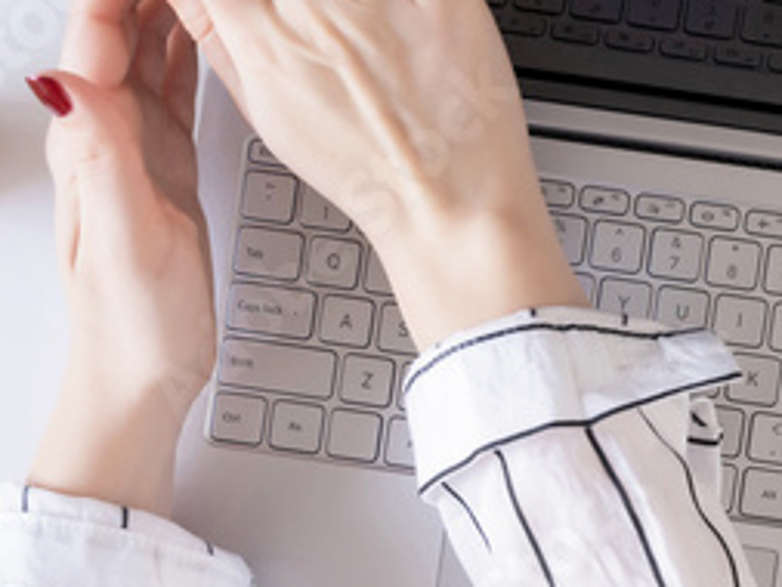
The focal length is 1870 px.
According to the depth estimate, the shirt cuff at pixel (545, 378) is 547 mm from the camera.
